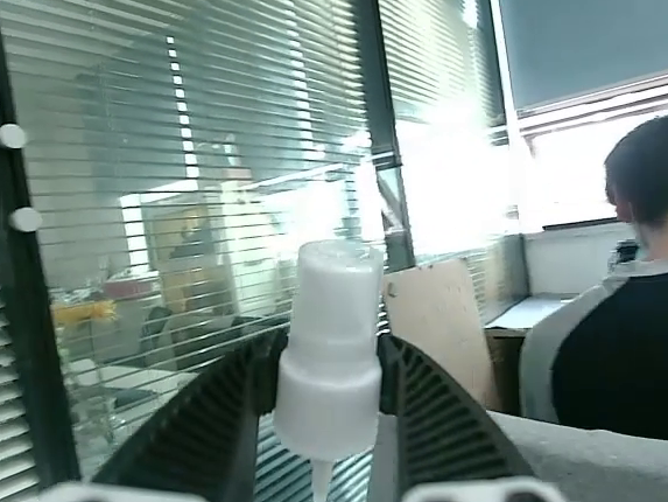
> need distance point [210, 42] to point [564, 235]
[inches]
69.4 inches
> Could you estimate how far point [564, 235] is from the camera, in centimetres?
224.4 centimetres
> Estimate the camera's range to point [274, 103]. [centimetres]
115.2 centimetres
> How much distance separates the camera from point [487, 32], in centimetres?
217.4 centimetres
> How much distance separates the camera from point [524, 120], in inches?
87.9 inches
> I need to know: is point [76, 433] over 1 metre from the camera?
no
